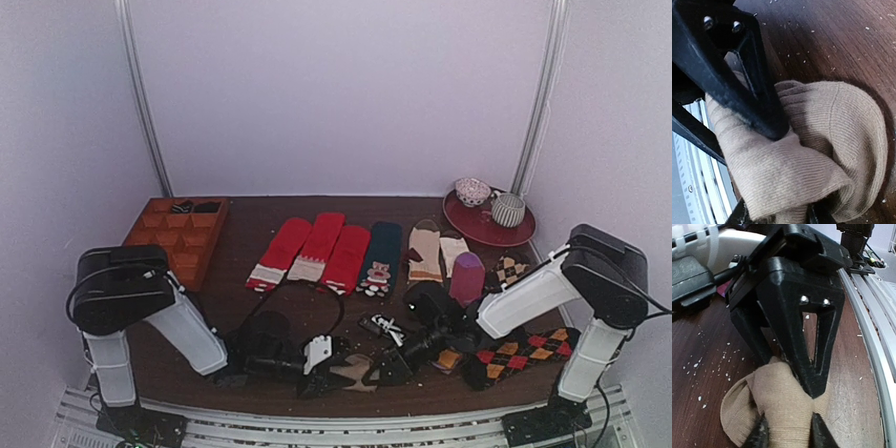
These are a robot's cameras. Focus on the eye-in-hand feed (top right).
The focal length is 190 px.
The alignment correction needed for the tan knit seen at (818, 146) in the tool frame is 1.8 centimeters right and 3.1 centimeters up.
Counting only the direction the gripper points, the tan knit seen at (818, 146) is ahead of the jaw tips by 0.5 centimeters.
